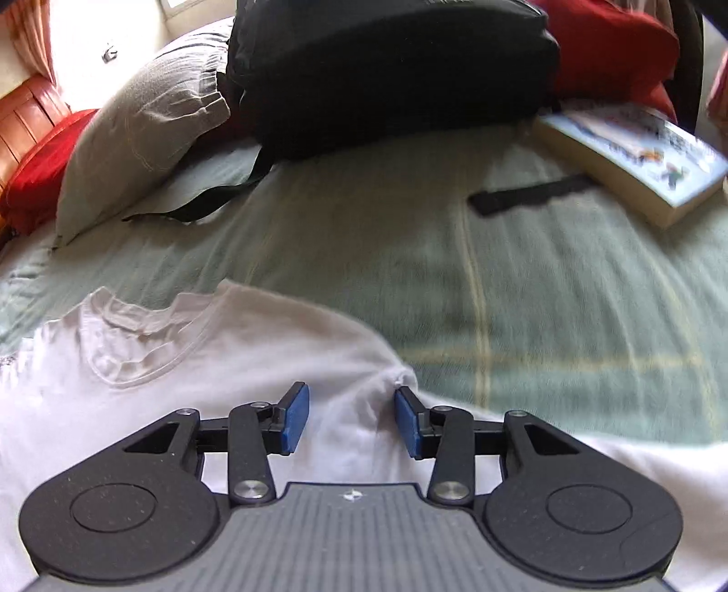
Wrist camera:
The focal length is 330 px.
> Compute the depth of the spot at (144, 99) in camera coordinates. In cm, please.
about 36.5 cm
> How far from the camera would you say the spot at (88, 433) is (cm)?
about 18.0 cm
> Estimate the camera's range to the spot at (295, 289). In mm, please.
about 222 mm
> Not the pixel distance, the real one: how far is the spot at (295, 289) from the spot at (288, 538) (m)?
about 0.184 m
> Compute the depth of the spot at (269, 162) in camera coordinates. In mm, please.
about 359 mm
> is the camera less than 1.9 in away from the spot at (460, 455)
no
